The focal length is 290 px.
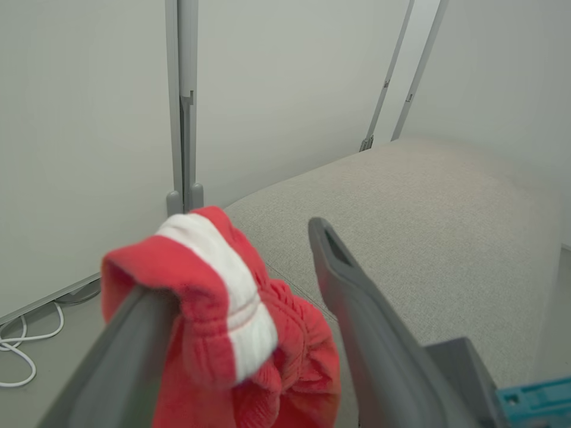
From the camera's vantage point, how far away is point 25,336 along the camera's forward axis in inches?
24.58

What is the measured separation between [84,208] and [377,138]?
4.725 ft

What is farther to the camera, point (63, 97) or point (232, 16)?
point (232, 16)

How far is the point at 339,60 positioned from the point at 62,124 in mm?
921

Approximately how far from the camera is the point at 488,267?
19.83 inches

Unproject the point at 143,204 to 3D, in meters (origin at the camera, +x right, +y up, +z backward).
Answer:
(-0.368, 0.026, -0.727)

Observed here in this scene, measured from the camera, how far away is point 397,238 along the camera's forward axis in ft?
1.710

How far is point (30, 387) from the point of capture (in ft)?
1.791

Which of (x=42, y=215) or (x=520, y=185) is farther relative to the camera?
(x=520, y=185)

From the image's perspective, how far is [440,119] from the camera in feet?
4.500

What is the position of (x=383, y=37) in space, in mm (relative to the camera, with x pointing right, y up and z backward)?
(408, 736, -1203)

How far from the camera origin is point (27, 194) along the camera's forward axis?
0.511 meters

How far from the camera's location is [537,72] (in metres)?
1.077

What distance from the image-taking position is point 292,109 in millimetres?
997

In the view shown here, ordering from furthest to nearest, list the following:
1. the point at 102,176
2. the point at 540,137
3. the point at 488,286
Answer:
the point at 540,137
the point at 102,176
the point at 488,286

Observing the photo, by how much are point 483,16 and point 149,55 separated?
1261mm

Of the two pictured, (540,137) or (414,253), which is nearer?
(414,253)

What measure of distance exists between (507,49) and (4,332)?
182.1 centimetres

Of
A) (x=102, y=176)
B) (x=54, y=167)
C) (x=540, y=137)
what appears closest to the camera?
(x=54, y=167)

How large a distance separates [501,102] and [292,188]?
1.078m

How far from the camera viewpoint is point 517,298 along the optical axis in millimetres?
463

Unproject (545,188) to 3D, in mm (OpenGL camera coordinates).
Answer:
(792, 77, -910)

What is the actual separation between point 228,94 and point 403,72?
101.0 centimetres
